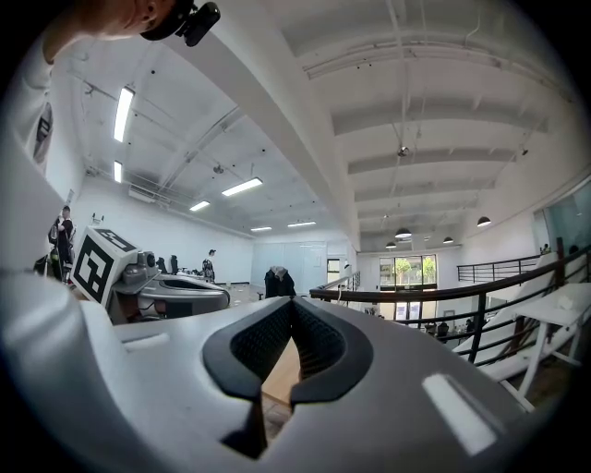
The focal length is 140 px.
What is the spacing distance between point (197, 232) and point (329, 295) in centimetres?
596.7

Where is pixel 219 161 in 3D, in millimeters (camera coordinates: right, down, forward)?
(-1908, -1759, 2943)

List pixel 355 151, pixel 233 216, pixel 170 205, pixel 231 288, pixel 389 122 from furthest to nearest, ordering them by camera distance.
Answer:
pixel 233 216
pixel 231 288
pixel 170 205
pixel 355 151
pixel 389 122

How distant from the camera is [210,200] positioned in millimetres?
5000

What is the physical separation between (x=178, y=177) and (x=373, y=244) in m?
7.95

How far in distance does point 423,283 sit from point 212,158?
350.79 inches

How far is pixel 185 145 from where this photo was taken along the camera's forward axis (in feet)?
6.79

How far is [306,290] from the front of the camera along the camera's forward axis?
5.47 meters

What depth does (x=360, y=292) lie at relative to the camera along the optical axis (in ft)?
3.43

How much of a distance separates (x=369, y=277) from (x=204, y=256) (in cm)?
747.4

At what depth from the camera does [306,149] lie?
1028 mm

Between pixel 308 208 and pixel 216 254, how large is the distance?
14.811 feet

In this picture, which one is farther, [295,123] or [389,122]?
[389,122]

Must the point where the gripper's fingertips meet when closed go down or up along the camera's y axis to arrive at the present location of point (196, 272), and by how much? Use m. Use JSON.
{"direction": "down", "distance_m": 0.951}

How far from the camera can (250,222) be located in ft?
22.02

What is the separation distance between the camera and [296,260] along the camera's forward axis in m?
5.92

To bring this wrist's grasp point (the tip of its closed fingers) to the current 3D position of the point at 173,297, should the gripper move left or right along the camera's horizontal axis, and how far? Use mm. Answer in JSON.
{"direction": "left", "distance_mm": 116}

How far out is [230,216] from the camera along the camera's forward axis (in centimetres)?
606.7

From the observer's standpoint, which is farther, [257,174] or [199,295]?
[257,174]

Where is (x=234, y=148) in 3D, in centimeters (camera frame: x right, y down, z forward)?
(-136.0, -182.6, 259.1)

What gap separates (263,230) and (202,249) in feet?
9.46

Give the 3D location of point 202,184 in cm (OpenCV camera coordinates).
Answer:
(-304.3, -156.8, 386.3)

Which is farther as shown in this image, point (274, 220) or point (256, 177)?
point (274, 220)

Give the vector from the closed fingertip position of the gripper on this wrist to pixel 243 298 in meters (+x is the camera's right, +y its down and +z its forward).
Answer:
(-1.733, 2.076, 3.995)

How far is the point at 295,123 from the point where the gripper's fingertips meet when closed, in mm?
1142

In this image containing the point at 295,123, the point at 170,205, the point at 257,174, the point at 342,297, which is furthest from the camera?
the point at 170,205

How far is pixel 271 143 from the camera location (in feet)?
8.33
